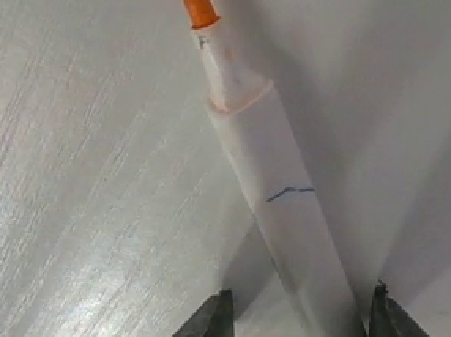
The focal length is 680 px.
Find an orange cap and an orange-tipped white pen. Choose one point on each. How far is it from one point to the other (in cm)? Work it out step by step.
Orange cap: pixel (199, 7), depth ≈ 10.8 cm
Orange-tipped white pen: pixel (251, 120), depth ≈ 11.9 cm
Difference across the image ≈ 1.8 cm
Depth difference = 11.9 - 10.8 = 1.1 cm
Distance = sqrt(difference across the image^2 + depth difference^2) = sqrt(1.8^2 + 1.1^2) = 2.1 cm
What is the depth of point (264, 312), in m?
0.154
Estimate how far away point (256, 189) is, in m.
0.127
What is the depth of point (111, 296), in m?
0.151
